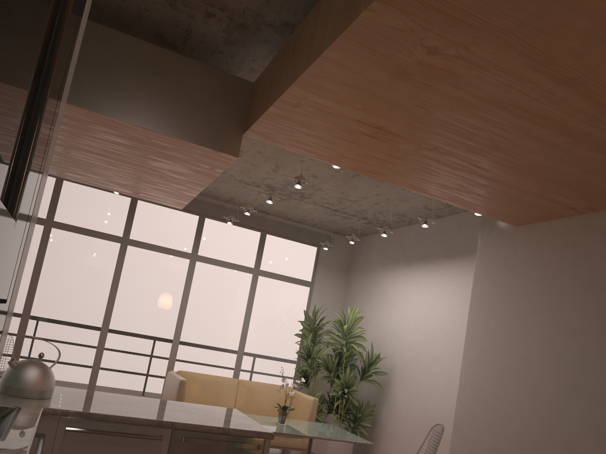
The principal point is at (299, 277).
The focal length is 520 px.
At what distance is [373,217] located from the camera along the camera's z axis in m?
7.51

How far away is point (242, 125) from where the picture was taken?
370 cm

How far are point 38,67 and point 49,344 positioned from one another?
7612mm

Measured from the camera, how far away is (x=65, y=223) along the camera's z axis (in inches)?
286

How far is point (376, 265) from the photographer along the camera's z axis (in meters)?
8.17

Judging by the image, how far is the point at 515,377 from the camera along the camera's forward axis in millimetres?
4303

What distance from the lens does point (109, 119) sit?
340 cm

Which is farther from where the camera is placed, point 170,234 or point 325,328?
point 325,328

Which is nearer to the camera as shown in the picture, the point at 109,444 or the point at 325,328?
the point at 109,444

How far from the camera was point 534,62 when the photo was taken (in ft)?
7.49

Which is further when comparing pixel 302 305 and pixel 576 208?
pixel 302 305

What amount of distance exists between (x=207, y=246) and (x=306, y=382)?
258 cm

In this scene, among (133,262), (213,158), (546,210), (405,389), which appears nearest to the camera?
(213,158)

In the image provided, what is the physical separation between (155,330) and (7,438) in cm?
595

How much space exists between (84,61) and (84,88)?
0.17 meters

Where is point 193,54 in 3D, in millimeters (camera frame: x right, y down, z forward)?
(-793, -1677, 3914)

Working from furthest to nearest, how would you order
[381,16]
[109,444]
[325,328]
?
[325,328], [109,444], [381,16]

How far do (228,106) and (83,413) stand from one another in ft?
7.37

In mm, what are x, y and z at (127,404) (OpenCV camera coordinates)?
(-981, 726, 2983)

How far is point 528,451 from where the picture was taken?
4.04m

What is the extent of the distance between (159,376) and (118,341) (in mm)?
786

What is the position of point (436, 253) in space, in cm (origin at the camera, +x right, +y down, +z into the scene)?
(180, -32, 683)

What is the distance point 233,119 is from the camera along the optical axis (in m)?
3.68
